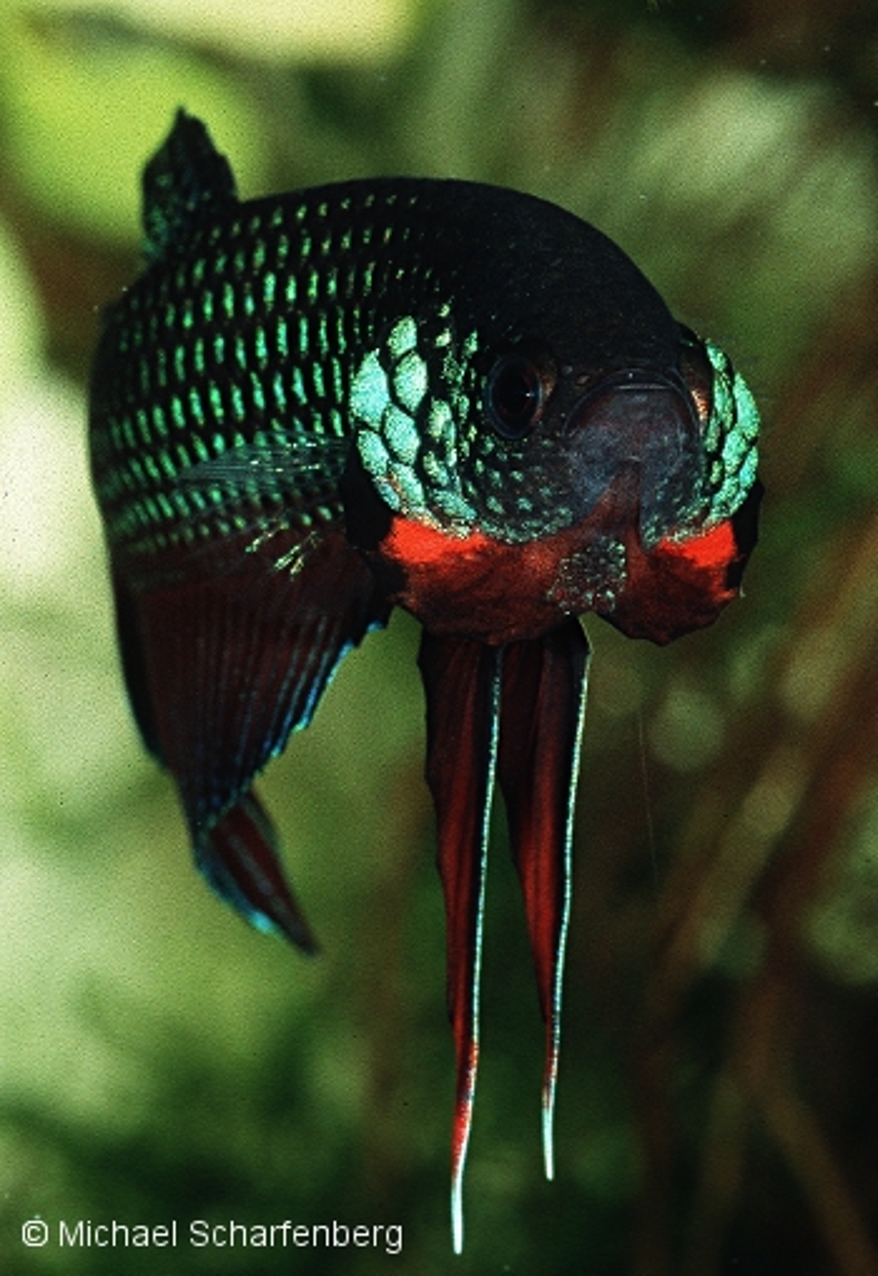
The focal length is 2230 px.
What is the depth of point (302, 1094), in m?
0.112
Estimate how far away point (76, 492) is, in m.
0.096
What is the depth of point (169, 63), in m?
0.095
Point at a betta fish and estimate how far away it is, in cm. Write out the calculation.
Position in the image: (402, 492)
Edges: (352, 181), (452, 1224)
Size in the image = √((452 − 352)² + (1224 − 181)²) = 1048 px
Actual size ≈ 3.7 cm
Depth = focal length × actual size ÷ size in the image = 2230 × 3.7 ÷ 1048 = 7.9 cm
